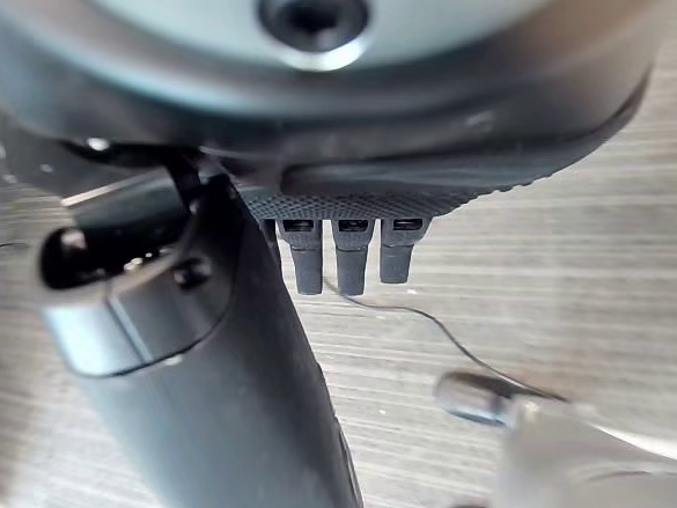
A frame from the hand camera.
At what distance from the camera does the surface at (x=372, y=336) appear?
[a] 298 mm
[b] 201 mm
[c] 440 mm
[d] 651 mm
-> d
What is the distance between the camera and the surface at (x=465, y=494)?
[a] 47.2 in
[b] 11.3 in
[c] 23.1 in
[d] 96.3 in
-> c
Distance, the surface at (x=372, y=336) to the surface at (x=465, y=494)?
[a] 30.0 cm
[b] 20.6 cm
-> a
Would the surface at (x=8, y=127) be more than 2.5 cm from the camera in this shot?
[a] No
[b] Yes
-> b
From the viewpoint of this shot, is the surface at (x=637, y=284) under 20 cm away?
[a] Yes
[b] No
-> b
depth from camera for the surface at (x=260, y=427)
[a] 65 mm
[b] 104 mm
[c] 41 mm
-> a
